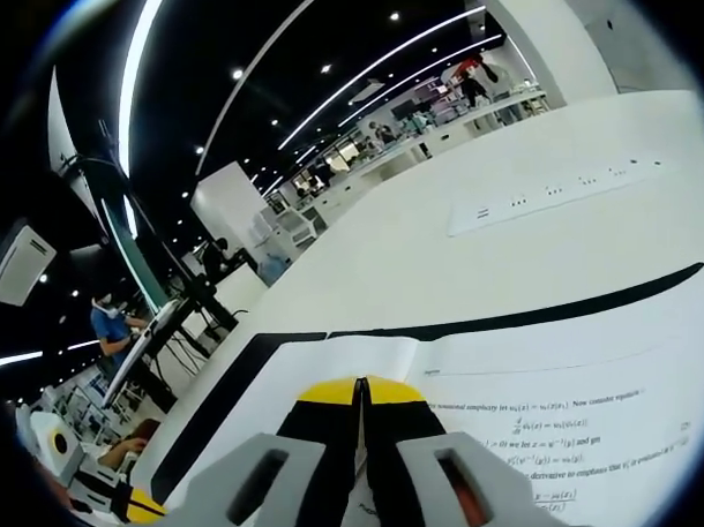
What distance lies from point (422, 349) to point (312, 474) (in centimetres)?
10.3

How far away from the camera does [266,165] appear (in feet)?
17.06

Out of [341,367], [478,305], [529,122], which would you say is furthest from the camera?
[529,122]

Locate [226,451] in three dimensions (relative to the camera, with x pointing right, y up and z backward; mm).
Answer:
(-114, -167, -149)

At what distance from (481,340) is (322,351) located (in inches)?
5.57

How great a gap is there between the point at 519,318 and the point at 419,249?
0.16 m

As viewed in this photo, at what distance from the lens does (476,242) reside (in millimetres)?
205

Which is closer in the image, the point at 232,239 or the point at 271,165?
the point at 232,239

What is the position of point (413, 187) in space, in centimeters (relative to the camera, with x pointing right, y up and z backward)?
(14.3, 17.8, -53.8)

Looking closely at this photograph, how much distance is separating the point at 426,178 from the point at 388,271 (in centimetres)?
38.6

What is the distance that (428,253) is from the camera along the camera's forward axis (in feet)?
0.80

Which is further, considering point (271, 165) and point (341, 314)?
point (271, 165)

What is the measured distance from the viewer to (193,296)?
43.3 centimetres

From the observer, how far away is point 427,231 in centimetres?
29.1

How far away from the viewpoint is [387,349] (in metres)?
0.15

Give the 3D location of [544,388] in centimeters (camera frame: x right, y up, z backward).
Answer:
(7.8, -5.0, -6.6)

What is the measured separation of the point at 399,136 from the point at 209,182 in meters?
4.27

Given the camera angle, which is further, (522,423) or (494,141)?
(494,141)

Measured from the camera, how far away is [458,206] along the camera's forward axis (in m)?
0.29

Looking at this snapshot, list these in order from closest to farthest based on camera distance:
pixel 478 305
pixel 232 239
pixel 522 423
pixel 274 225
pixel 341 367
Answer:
1. pixel 522 423
2. pixel 478 305
3. pixel 341 367
4. pixel 274 225
5. pixel 232 239

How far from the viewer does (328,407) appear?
7.7 cm

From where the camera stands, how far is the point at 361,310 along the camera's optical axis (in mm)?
232

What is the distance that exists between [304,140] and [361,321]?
596.8 cm
